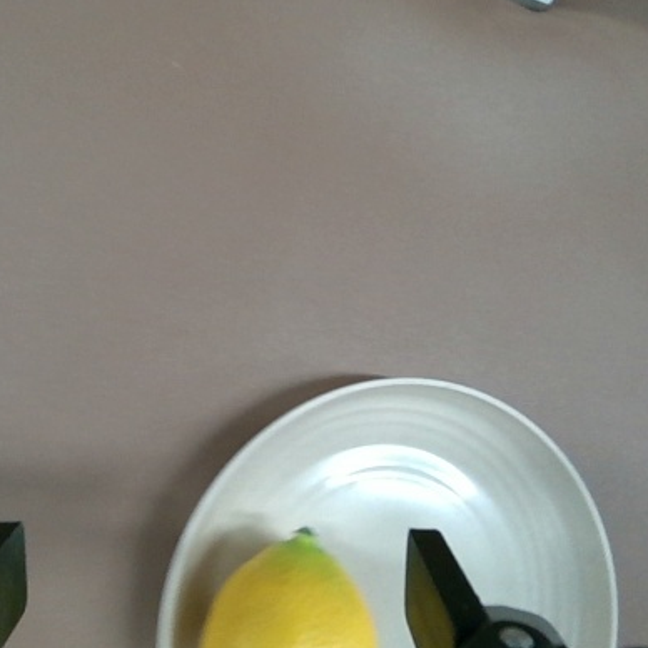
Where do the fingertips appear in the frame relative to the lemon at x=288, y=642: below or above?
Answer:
above
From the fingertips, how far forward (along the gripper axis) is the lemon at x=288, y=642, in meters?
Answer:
0.051
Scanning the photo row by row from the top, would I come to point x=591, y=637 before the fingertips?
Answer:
no
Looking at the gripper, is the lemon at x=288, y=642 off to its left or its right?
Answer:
right
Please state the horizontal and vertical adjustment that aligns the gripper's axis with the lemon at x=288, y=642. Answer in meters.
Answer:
right: 0.021, down: 0.054
